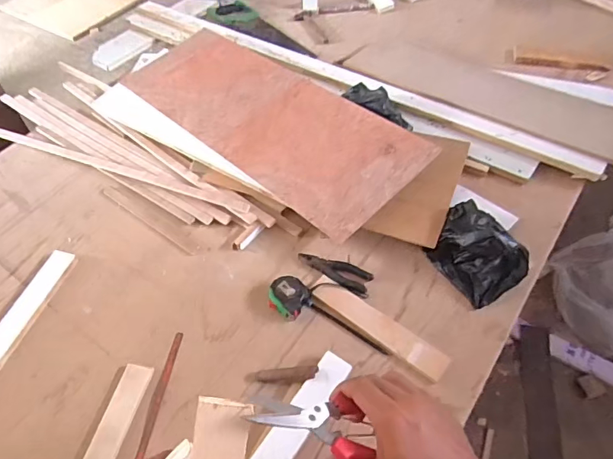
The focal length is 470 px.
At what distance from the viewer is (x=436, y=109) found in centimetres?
115.3

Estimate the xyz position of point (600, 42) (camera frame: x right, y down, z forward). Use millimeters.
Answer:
(844, -538, 1417)

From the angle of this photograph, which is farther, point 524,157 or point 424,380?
point 524,157

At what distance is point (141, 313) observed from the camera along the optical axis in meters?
0.871

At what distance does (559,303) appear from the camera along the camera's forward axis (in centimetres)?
174.8

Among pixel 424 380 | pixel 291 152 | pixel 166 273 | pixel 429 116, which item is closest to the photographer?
pixel 424 380

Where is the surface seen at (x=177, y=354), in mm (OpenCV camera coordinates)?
(-231, 224, 826)

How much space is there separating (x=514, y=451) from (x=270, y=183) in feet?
3.668

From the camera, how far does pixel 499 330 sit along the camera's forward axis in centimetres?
85.6

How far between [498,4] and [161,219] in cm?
128.4

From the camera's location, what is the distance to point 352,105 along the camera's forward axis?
110.0 cm

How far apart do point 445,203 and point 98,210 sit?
757mm

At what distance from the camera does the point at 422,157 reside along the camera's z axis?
998 mm

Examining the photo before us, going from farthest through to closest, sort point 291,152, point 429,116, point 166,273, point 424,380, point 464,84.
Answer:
1. point 464,84
2. point 429,116
3. point 291,152
4. point 166,273
5. point 424,380

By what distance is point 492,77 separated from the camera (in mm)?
1295

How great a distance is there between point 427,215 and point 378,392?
1.898ft

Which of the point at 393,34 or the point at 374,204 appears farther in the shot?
the point at 393,34

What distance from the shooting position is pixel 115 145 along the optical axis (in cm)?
116.5

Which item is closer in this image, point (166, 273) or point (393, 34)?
point (166, 273)

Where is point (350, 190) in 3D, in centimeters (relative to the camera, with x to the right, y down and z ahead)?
(8.7, -7.8, 95.8)

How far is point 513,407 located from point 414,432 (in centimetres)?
127.1

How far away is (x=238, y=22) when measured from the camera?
148.9cm

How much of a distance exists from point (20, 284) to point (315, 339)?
61.2 cm
